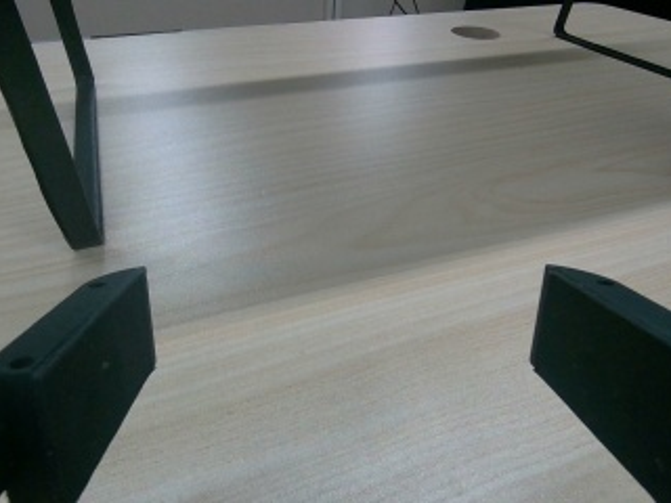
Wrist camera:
Q1. Where along the depth axis is the spot at pixel x=550, y=430, counting from the camera?
1) 0.253 m 2) 0.168 m
A1. 2

Q2. 0.9 m: is the spot at pixel x=103, y=120 farther than that from the camera?
1) No 2) Yes
A2. 1

Q3. How far away from the viewer does the spot at pixel x=548, y=225 sit?
1) 0.273 m 2) 0.482 m
A3. 1

Q4. How far off is the spot at pixel x=51, y=195 from whoever took this picture?
1) 0.298 m 2) 0.192 m
A4. 2

